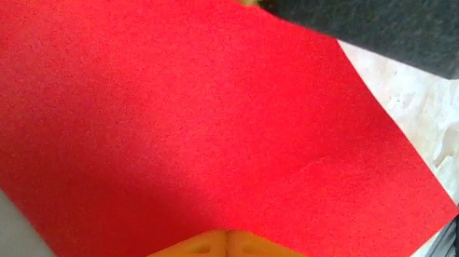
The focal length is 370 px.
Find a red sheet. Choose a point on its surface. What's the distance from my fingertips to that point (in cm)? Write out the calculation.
Where the fingertips would meet: pixel (226, 249), depth ~ 9.4 cm
Red sheet: pixel (147, 113), depth ~ 7.6 cm
Forward = object depth - fingertip depth = 7.6 - 9.4 = -1.8 cm
Right of the fingertips ~ -1.6 cm
Down from the fingertips ~ -3.5 cm
Distance = sqrt(forward**2 + right**2 + down**2) = sqrt((-1.8)**2 + (-1.6)**2 + (-3.5)**2) = 4.2 cm
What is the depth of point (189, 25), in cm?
7.7
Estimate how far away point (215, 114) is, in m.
0.086
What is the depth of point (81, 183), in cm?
7.4
